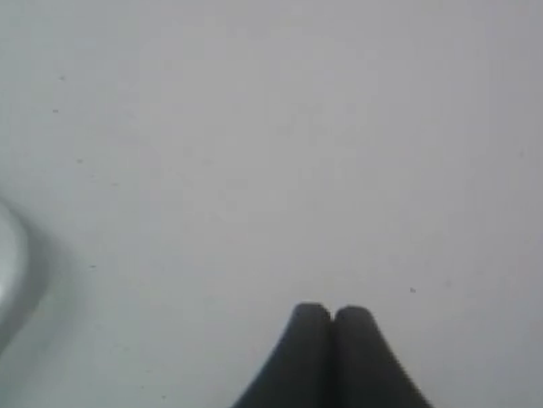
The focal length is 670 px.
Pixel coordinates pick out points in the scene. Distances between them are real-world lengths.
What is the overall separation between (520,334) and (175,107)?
0.652 feet

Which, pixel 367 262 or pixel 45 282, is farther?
pixel 367 262

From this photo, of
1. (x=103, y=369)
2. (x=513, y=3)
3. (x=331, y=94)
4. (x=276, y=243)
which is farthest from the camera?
(x=513, y=3)

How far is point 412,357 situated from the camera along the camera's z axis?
0.309m

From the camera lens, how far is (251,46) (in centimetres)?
33.2

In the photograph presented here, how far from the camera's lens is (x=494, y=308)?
0.320 m

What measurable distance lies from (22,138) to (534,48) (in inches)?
10.47

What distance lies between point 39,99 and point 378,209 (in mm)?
163

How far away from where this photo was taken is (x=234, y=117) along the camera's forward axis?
1.057 feet

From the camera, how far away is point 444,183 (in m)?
0.331

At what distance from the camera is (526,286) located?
32.5 cm

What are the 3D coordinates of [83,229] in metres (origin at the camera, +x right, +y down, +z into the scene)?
(-0.081, 0.011, 0.300)

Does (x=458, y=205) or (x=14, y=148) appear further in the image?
(x=458, y=205)

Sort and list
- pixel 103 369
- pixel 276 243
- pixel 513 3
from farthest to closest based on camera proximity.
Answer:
pixel 513 3 → pixel 276 243 → pixel 103 369

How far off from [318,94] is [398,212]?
7.1 cm

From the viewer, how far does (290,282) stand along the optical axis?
0.308m

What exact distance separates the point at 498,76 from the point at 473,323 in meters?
0.133

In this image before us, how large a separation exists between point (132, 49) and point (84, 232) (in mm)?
90

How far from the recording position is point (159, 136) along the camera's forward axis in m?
0.314

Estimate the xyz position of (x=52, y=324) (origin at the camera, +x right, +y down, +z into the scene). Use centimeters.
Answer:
(-9.0, 5.0, 29.0)

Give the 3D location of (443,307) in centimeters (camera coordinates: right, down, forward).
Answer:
(8.2, 4.9, 31.6)

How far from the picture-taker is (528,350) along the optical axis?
1.043ft

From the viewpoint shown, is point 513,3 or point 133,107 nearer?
point 133,107
